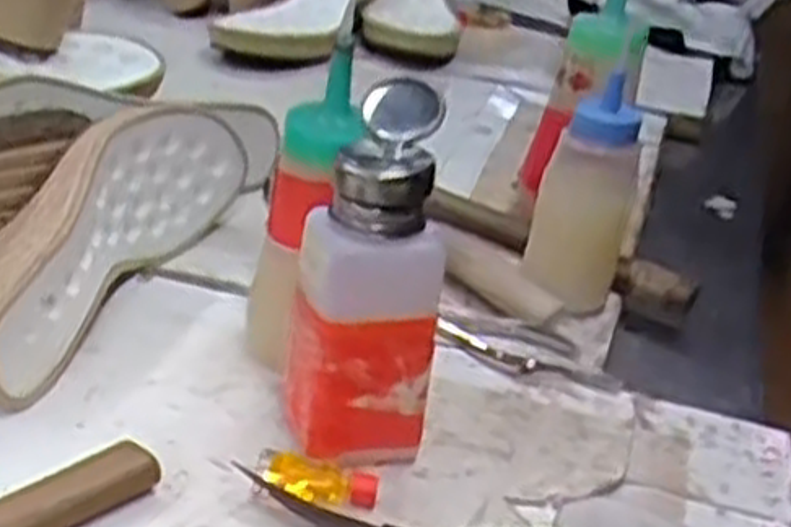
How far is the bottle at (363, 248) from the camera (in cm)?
49.9
